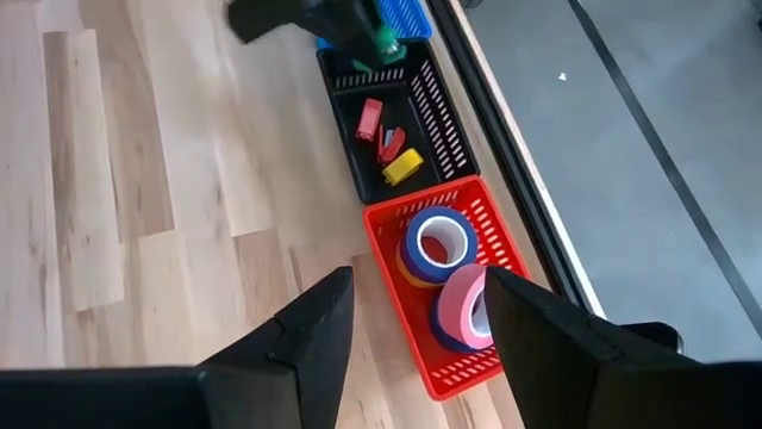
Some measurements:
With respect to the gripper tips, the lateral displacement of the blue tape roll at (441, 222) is 36 mm right.
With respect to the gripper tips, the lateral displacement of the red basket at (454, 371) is 44 mm right.
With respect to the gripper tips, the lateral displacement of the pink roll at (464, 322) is 47 mm right.
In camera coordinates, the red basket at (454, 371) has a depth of 309 mm.
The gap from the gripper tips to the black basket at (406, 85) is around 347 mm.
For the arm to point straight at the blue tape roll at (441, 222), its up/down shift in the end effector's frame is 65 mm down.
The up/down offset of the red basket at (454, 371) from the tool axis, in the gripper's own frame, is 171 mm down.
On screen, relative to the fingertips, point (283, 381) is lower.
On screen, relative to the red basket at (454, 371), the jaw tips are higher.
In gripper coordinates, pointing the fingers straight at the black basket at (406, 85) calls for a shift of 11 mm right and 40 mm up.
